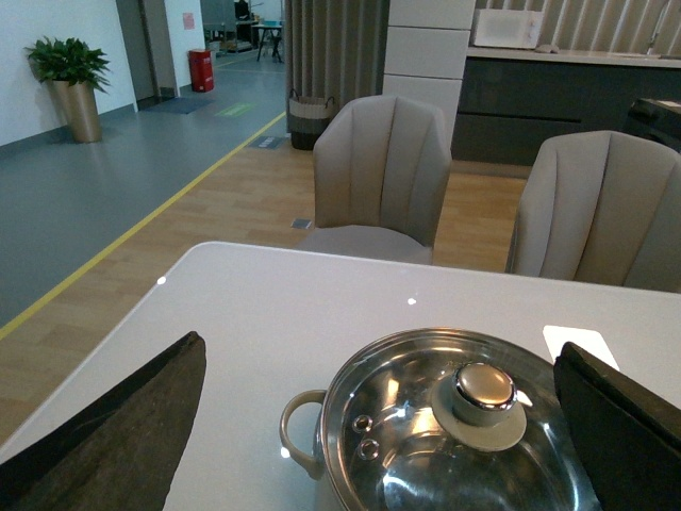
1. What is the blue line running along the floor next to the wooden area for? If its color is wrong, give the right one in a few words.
The line is yellow, not blue.
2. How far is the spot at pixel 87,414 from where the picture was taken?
~2.8 inches
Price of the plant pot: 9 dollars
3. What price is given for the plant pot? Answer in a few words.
9 dollars
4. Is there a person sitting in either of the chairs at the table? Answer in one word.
No
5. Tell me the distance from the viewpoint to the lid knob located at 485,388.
~11.9 inches
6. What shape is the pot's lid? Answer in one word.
Round
